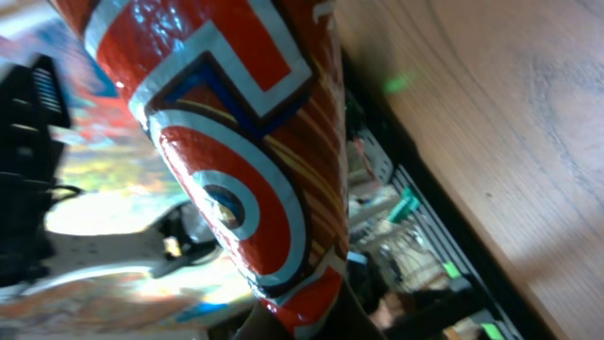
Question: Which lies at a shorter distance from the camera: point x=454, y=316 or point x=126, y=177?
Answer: point x=454, y=316

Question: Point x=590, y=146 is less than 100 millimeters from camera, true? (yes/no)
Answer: no

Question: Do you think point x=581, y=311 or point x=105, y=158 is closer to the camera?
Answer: point x=581, y=311

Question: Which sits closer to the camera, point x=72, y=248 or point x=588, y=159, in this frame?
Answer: point x=588, y=159

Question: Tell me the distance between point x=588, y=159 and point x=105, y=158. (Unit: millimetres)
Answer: 1393 millimeters

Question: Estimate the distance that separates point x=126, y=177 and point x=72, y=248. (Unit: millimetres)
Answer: 1061 millimeters

